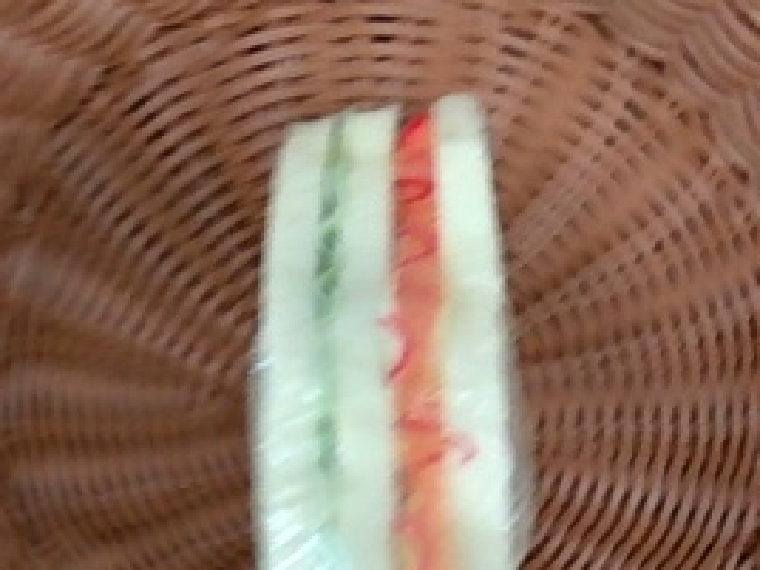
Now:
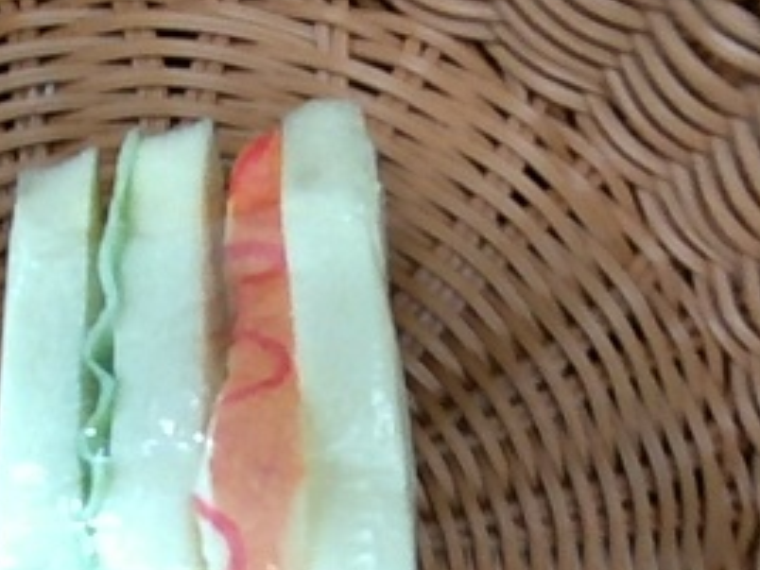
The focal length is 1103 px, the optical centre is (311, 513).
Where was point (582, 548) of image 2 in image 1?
[667, 377]
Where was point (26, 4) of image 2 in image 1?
[276, 1]
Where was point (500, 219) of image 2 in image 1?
[608, 140]
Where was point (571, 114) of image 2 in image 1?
[658, 65]
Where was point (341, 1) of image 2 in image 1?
out of view
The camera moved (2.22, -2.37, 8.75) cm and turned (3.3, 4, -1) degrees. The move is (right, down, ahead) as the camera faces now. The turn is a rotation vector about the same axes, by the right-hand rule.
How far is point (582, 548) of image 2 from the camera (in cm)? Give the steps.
Match in image 1: (667, 377)
Lens distortion: small
Without the rotation = (667, 377) rotated by (-3.3, -4, 1) degrees = (584, 449)
Disparity in y = 449 - 548 = -99 px
Pixels from centre = 449 - 513 = -64 px
Depth = (focal length * move down - pixels from centre * move ahead) / disparity = (1103 * (-2.37) - (-64) * 8.75) / (-99) = (-2614.11 - (-560)) / (-99) = -2054.11 / (-99) = 20.7 cm
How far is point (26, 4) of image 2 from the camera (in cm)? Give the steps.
Match in image 1: (276, 1)
Lens distortion: small
Without the rotation = (276, 1) rotated by (-3.3, -4, 1) degrees = (209, 73)
Disparity in x = 209 - 26 = 183 px
Pixels from centre = 209 - 311 = -102 px
Depth = (focal length * move right - pixels from centre * move ahead) / disparity = (1103 * 2.22 - (-102) * 8.75) / 183 = (2448.66 - (-892.5)) / 183 = 3341.16 / 183 = 18.3 cm
